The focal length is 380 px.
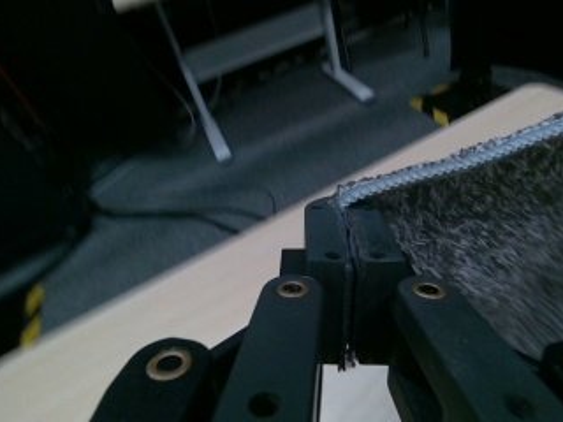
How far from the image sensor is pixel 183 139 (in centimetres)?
206.6

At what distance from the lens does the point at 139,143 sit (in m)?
1.945

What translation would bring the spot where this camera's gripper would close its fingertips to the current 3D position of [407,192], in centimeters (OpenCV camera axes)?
(2.9, -1.4, 2.5)

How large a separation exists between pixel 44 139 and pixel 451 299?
2.079 metres

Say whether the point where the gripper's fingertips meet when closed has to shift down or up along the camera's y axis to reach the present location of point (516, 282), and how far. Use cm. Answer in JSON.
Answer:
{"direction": "down", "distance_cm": 2.5}

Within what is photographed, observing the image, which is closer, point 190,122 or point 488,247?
point 488,247

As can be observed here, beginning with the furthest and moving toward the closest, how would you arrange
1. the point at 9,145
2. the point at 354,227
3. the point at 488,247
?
the point at 9,145
the point at 488,247
the point at 354,227

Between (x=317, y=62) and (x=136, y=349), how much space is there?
227.6 centimetres

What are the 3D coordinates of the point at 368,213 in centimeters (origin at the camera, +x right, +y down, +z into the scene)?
(2.4, 0.1, 10.3)

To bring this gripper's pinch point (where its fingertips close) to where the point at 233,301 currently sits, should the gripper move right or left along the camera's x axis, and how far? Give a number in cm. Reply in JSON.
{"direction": "left", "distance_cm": 6.8}

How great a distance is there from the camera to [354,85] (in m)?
1.971

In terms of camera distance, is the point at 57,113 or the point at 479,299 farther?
the point at 57,113

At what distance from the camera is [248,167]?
173.1 centimetres

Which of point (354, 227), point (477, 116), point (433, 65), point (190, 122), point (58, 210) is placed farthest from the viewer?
point (190, 122)

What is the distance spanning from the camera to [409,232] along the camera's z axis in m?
0.144

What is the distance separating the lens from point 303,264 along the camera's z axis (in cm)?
9.1

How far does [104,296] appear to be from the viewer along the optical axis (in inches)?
54.98

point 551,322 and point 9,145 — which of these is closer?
point 551,322

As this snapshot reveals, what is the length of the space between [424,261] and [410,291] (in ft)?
0.279

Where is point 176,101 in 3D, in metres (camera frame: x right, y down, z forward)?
(-0.562, -0.595, 2.103)

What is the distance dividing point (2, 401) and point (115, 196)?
1.546 m

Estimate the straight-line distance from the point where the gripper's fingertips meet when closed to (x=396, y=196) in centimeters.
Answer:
3.5

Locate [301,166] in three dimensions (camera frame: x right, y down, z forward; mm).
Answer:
(90, -193, 1645)

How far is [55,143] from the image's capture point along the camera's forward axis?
1.867 meters

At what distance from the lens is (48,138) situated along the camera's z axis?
5.977ft

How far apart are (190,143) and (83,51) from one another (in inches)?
24.68

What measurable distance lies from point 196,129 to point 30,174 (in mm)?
874
